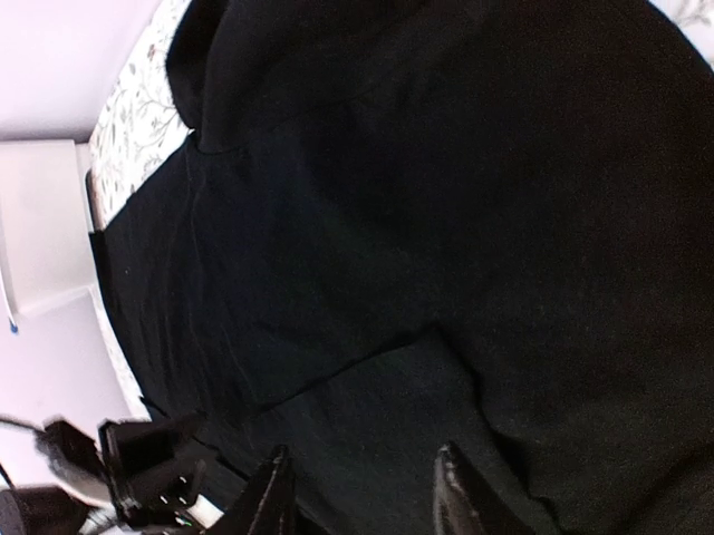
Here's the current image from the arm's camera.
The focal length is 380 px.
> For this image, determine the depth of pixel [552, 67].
Close to 9.1 cm.
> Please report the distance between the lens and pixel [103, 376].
About 70.7 cm from the camera.
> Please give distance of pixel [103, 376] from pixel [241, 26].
approx 85.9 cm
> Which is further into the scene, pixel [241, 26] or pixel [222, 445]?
It would be pixel [222, 445].
